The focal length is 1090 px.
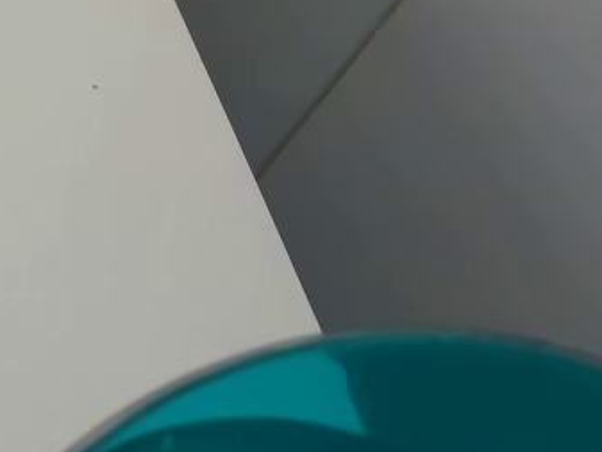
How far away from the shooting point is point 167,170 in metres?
0.367

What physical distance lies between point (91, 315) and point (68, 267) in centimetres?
1.6

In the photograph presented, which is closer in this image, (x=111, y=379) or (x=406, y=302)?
(x=111, y=379)

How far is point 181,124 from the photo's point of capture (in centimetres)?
38.2

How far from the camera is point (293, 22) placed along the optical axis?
0.512m

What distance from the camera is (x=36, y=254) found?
324 mm

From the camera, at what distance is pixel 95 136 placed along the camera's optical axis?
359 mm

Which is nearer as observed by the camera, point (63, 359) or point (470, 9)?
point (63, 359)

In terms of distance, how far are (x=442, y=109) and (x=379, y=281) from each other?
3.22 inches

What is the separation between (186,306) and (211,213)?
39mm

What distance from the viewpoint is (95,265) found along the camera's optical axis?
13.13 inches

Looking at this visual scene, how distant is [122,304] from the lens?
331mm

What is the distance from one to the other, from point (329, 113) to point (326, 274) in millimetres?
74

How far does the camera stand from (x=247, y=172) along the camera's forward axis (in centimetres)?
38.7

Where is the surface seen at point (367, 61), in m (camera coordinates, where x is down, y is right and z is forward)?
(-0.071, 0.029, 0.476)

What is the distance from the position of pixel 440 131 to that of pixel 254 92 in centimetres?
12.3

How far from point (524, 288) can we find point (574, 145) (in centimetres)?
5.9

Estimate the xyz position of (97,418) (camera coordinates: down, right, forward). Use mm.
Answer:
(53, -56, 302)

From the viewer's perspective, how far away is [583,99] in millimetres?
397

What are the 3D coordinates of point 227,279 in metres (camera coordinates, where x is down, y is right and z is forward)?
(0.017, -0.024, 0.356)

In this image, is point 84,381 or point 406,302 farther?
point 406,302
